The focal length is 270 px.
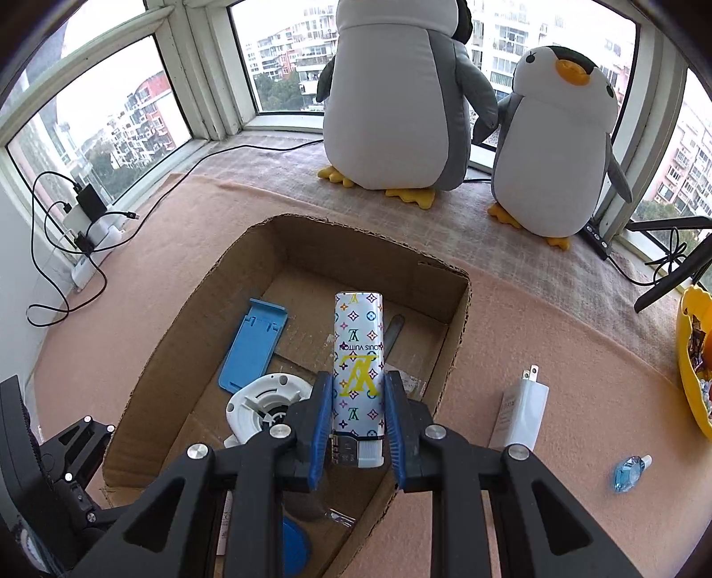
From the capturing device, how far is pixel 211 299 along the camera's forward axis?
18.4 centimetres

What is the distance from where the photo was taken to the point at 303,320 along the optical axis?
0.217 metres

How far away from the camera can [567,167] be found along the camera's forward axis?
17.2 centimetres

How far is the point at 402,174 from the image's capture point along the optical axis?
26.9 cm

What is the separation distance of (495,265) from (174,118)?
2.173ft

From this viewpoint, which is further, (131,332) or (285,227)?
(131,332)

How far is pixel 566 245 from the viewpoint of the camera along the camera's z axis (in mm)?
237

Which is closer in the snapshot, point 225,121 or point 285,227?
point 285,227

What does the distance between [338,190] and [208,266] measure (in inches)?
7.03

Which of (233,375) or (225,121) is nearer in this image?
(233,375)

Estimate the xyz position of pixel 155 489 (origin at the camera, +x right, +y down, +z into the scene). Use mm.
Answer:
(-52, 47, 45)

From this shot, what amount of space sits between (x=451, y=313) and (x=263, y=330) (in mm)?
144

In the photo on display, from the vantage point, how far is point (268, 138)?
0.428 meters

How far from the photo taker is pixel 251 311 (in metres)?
0.218

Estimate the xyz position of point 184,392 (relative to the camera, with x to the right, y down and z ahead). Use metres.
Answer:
(-0.136, 0.066, 0.178)

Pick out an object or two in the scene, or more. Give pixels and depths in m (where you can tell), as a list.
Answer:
- lighter [358, 365]: 0.111 m
- box [454, 338]
- white charger [519, 411]: 0.140 m
- small blue bottle [629, 474]
- pink cloth [556, 338]: 0.193 m

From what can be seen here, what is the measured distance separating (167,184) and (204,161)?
88 millimetres

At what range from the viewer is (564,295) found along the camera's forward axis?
215 millimetres
